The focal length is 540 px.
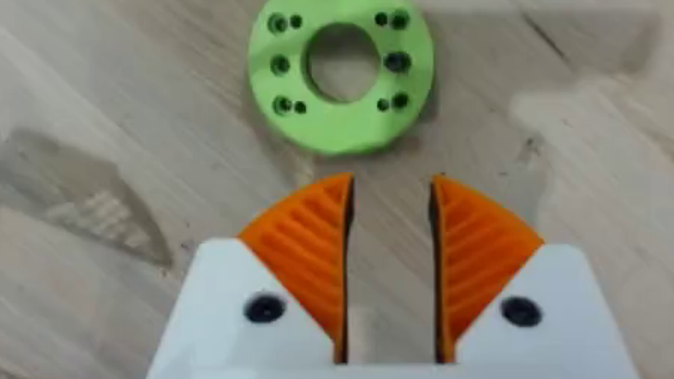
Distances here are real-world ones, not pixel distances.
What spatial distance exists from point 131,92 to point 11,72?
6.2 centimetres

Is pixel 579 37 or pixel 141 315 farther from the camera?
pixel 141 315

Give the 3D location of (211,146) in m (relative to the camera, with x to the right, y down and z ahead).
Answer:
(-0.066, -0.023, 0.291)

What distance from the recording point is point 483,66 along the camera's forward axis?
0.269 m

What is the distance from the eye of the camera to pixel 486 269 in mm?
156

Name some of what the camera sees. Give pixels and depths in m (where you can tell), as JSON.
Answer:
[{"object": "lime-green ring", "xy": [340, 60]}, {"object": "table", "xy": [668, 196], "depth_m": 0.279}]

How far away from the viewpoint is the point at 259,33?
255 mm

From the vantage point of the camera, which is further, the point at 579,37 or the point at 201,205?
the point at 201,205

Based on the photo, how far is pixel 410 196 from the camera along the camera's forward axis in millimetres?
289

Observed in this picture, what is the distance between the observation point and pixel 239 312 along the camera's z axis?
0.447 feet

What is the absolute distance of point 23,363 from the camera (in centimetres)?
33.3

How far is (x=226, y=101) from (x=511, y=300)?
192mm

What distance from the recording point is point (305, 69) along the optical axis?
26.3 centimetres

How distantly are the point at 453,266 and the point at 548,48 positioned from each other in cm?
15.9

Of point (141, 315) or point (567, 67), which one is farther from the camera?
point (141, 315)

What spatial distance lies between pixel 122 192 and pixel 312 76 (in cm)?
12.1

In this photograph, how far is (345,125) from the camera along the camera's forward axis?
0.862 feet

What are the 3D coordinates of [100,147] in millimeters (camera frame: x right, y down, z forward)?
(-124, -22, 296)
